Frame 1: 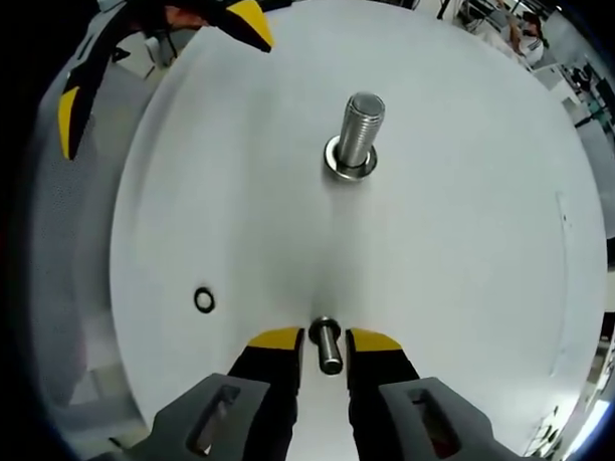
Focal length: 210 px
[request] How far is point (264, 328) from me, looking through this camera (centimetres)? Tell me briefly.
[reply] Looks like 13.1 cm.
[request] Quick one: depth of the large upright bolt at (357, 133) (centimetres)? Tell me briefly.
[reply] Maybe 9.8 cm.
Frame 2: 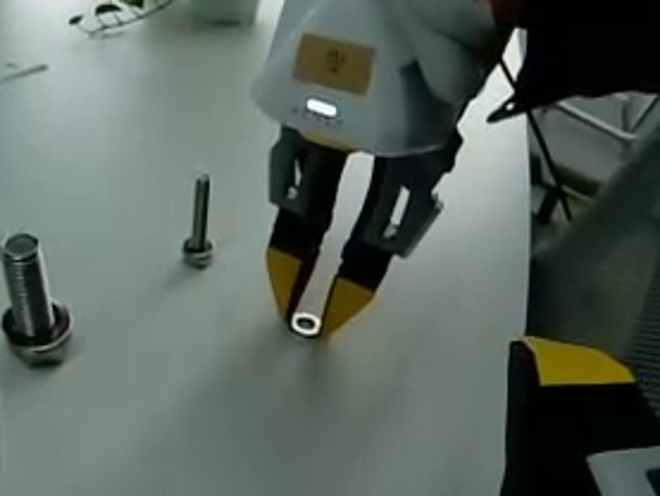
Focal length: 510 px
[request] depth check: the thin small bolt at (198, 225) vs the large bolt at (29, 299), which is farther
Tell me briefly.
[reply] I think the thin small bolt.
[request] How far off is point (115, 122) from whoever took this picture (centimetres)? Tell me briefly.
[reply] Close to 44.7 cm.
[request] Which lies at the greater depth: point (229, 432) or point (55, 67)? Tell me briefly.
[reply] Point (55, 67) is further away.
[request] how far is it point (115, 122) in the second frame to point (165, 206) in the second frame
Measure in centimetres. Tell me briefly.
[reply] I'd say 15.7 cm.
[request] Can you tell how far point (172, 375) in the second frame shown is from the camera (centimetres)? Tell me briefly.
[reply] It's roughly 23.9 cm from the lens.
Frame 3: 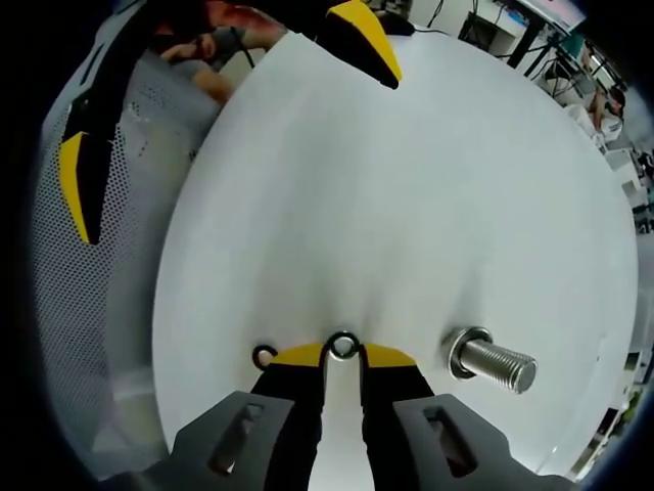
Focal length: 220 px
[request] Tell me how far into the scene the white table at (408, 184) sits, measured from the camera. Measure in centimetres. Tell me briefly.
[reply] Approximately 13.8 cm.
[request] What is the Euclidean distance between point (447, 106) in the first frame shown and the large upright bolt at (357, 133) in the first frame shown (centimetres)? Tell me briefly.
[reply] Straight line: 16.1 cm.
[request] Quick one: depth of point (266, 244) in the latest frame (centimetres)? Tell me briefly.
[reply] Estimated at 13.3 cm.
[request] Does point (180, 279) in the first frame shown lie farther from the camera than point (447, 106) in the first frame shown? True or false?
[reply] false
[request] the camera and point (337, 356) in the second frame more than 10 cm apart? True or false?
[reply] true
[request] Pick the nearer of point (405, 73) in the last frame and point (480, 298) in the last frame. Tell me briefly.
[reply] Point (480, 298) in the last frame is in front.
